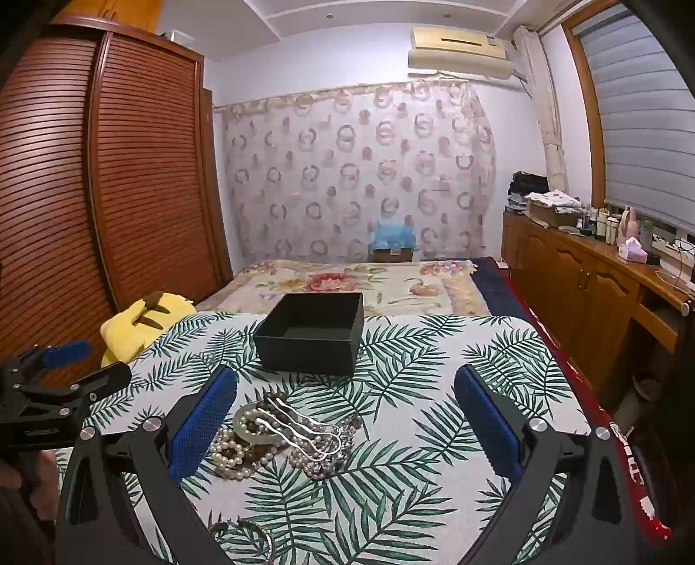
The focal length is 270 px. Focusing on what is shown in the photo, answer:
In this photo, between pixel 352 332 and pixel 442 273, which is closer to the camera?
pixel 352 332

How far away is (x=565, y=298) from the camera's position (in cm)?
115.4

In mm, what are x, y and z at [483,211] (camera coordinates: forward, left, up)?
(1948, -1145, 678)

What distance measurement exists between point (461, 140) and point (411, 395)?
216.8 cm

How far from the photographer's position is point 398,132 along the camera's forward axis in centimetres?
183.0

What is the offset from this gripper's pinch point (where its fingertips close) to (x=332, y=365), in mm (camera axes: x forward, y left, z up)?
(194, 18, -52)

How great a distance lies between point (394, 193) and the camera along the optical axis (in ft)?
6.74

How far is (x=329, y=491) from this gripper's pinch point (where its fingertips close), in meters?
0.15

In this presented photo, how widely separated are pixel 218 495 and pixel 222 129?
103.46 inches

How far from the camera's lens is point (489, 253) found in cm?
209.4

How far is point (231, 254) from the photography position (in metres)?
2.36

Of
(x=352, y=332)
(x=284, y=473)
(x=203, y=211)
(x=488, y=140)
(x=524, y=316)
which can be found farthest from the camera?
(x=488, y=140)

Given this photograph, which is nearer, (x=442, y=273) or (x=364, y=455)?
(x=364, y=455)

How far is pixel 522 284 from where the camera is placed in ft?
5.59

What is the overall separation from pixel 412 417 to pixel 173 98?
5.044ft

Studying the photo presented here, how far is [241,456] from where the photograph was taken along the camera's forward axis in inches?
8.12

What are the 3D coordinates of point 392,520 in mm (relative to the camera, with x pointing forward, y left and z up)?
(154, -37, -182)

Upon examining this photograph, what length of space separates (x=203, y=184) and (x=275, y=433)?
1415mm

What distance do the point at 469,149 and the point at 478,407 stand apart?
227.7 centimetres

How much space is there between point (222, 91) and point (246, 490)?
2.85 m

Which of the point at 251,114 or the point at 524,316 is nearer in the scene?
the point at 524,316

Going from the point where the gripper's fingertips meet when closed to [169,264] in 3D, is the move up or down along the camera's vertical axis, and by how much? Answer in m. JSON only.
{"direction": "up", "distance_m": 0.171}

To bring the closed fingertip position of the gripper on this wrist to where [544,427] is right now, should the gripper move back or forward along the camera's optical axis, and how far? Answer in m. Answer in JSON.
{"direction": "back", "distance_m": 0.072}

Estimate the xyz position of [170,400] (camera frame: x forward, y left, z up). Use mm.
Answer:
(288, 240, -146)

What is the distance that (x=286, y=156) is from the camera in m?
2.00

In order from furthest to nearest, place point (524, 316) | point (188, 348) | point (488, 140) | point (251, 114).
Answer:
point (251, 114) → point (488, 140) → point (524, 316) → point (188, 348)

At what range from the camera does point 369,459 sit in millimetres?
216
